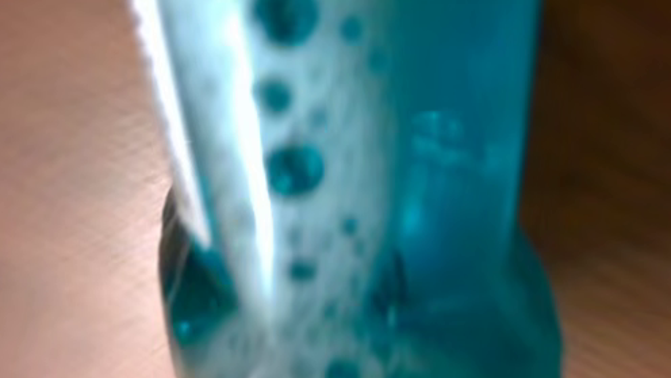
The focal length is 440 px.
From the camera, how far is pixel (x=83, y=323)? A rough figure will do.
Roughly 4 inches.
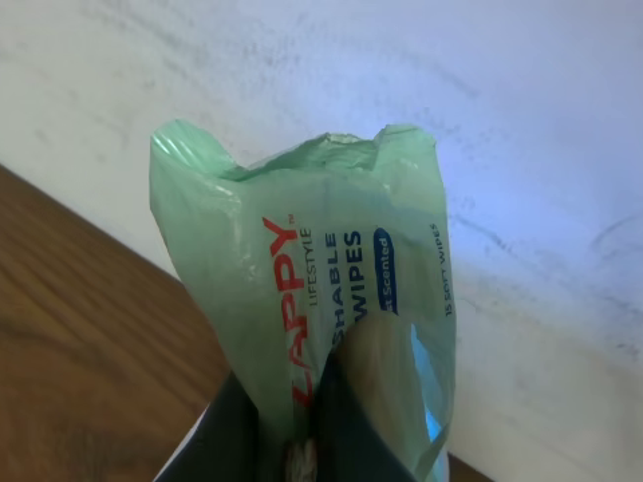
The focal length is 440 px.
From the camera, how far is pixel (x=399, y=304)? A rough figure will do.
Roughly 4 inches.
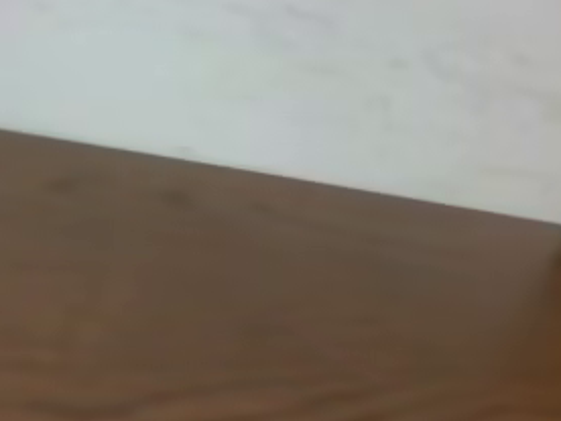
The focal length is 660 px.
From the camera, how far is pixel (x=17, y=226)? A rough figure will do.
Roughly 17 inches.
